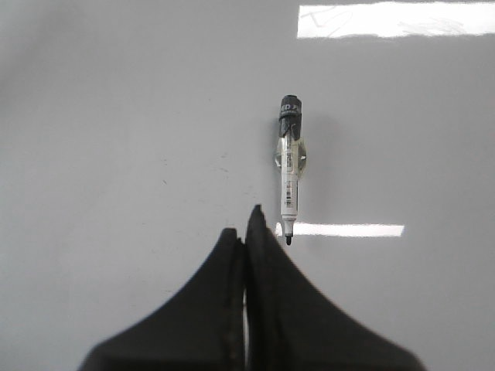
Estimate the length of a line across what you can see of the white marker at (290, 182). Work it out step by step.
True size: about 13.2 cm
Endpoints: (290, 95), (290, 241)
Size in pixels = 241 - 95 = 146 px
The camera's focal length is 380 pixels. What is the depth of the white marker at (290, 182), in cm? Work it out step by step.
Depth = focal length * true size / size in pixels = 380 * 13.2 / 146 = 34.4 cm
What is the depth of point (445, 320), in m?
0.33
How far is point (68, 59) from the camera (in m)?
0.39
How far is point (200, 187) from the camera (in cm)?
36.1
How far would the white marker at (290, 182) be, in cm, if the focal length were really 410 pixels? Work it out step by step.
Depth = focal length * true size / size in pixels = 410 * 13.2 / 146 = 37.1 cm
